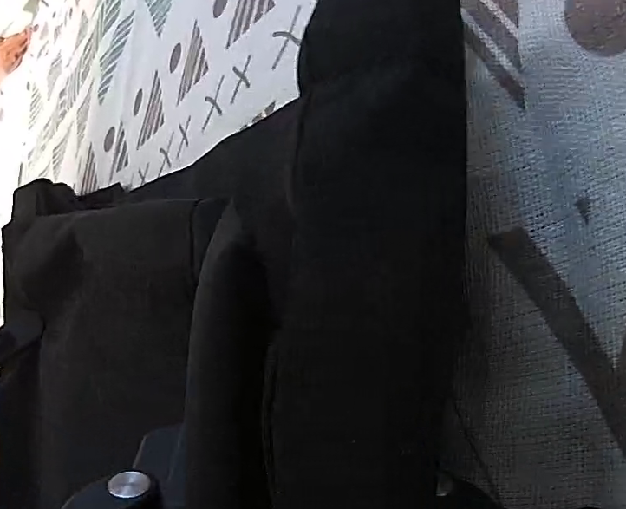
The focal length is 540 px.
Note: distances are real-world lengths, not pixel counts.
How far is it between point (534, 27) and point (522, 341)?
2.37 inches

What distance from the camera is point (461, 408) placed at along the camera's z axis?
96 mm

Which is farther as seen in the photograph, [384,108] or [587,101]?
[384,108]

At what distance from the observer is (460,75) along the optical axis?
0.332 ft

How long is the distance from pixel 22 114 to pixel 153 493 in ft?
2.548

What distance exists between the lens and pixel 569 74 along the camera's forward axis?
86 mm

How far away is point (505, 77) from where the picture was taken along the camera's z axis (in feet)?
0.320

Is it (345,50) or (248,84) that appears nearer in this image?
(345,50)

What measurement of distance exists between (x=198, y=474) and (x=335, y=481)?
24mm

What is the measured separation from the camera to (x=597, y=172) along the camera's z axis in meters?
0.081

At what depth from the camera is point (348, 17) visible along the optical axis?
0.117 meters

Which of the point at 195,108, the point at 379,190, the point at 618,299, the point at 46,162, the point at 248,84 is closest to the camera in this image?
the point at 618,299

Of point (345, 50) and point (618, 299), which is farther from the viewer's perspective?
point (345, 50)

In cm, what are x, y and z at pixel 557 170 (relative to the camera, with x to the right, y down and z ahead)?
(4.4, -1.5, 8.7)

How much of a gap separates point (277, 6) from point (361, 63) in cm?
7.9

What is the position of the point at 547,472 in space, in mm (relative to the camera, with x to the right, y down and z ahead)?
(40, 37, 79)

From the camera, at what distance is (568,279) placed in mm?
83

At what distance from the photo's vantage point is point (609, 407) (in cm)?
7.3

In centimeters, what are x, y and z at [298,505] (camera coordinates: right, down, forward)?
(-0.2, 4.1, 8.1)

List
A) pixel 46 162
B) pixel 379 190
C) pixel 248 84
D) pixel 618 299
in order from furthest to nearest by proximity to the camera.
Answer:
1. pixel 46 162
2. pixel 248 84
3. pixel 379 190
4. pixel 618 299

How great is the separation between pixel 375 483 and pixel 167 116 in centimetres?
20.0

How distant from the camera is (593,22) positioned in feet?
0.270
